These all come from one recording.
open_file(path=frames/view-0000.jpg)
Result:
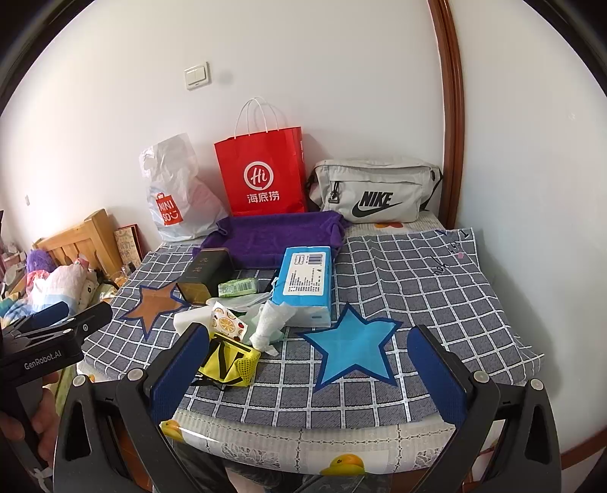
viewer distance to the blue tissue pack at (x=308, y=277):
391mm
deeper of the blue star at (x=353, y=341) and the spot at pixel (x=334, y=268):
The spot at pixel (x=334, y=268)
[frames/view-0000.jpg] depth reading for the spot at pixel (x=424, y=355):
88mm
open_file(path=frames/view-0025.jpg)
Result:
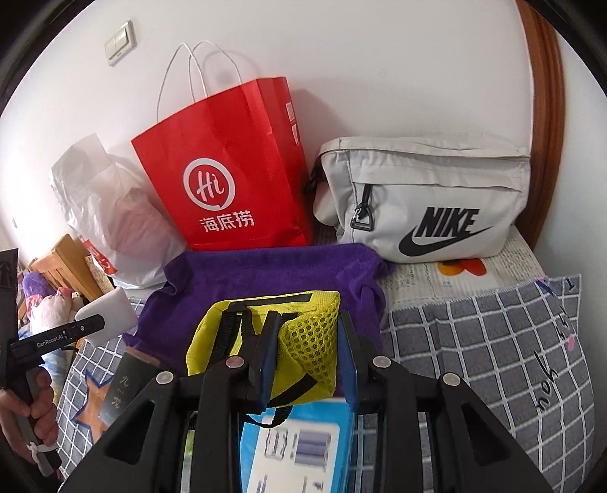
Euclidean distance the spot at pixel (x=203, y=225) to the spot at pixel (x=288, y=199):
155mm
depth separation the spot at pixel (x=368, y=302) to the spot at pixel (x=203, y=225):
98mm
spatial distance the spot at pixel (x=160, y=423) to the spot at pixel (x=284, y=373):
63mm
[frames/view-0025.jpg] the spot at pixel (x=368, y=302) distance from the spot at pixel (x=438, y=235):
132mm
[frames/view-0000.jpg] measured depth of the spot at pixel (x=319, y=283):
377mm
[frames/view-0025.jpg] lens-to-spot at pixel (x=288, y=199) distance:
304mm
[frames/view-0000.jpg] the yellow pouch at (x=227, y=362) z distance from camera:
309mm
